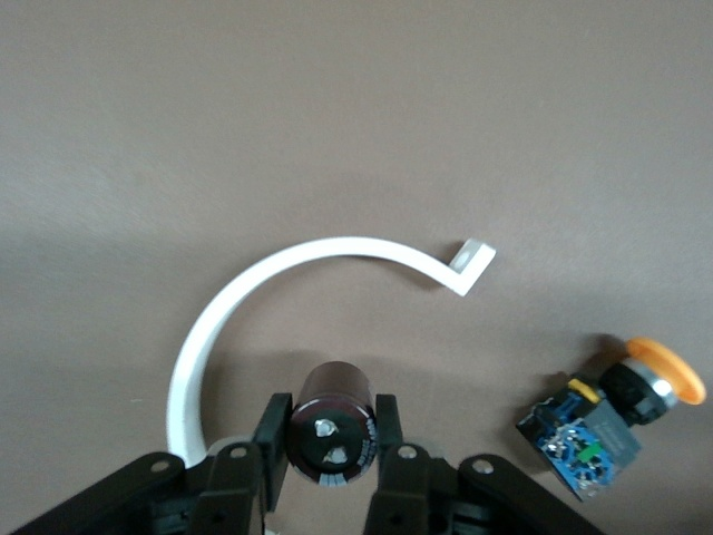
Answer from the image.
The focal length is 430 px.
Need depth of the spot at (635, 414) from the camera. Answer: Approximately 19.7 centimeters.
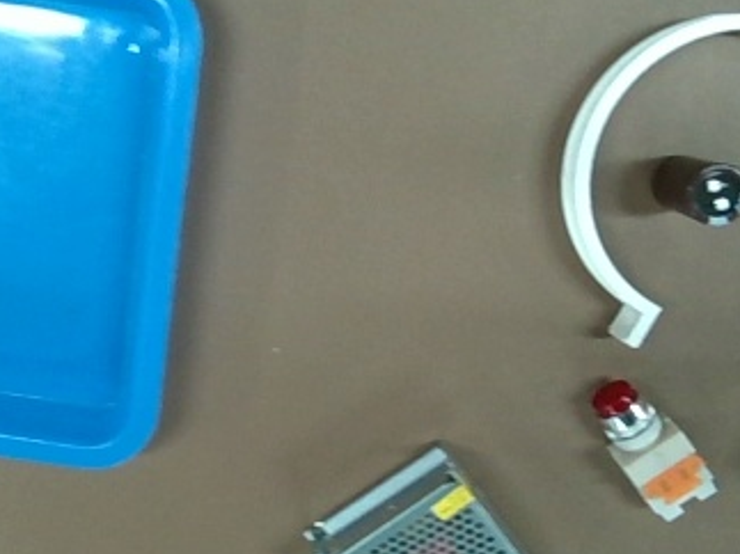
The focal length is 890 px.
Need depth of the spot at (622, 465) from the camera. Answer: Approximately 50.4 centimeters.
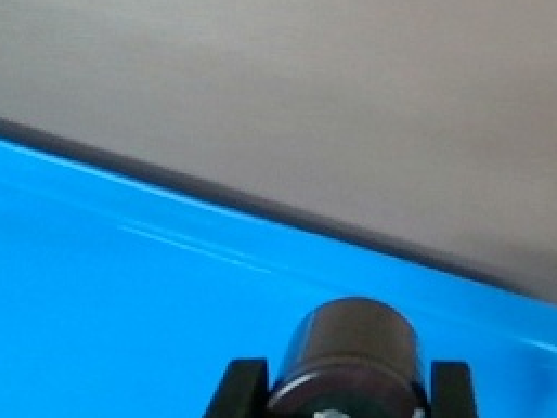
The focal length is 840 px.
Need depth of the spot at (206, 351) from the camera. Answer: Approximately 32.0 centimeters.
